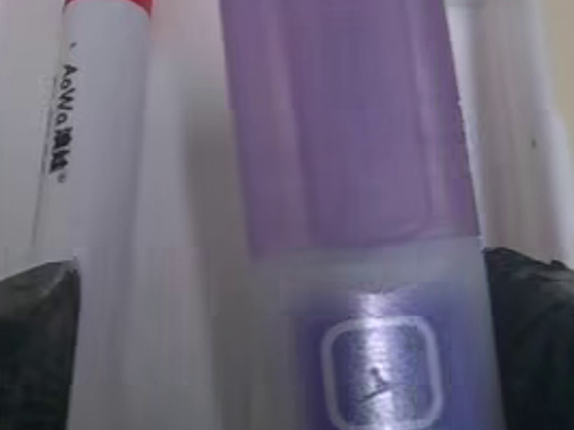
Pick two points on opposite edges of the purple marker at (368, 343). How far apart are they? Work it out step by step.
Actual size ≈ 2.1 cm
Opposite edges: (281, 352), (489, 331)
Size in pixels = √((489 − 281)² + (352 − 331)²) = 209 px
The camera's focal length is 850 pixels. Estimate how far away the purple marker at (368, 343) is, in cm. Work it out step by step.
Distance = focal length × actual size ÷ size in pixels = 850 × 2.1 ÷ 209 = 8.5 cm
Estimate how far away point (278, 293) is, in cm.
9.0
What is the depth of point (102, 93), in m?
0.12
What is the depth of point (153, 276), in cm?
12.8
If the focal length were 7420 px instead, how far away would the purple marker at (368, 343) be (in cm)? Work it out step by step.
Distance = focal length × actual size ÷ size in pixels = 7420 × 2.1 ÷ 209 = 74.6 cm
